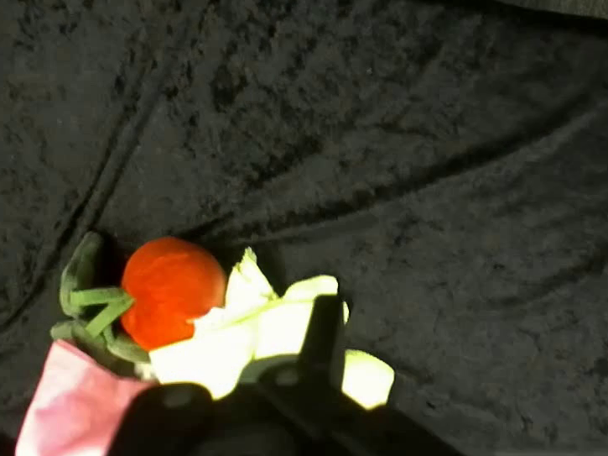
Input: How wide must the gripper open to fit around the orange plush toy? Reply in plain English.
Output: Close to 7.7 centimetres.
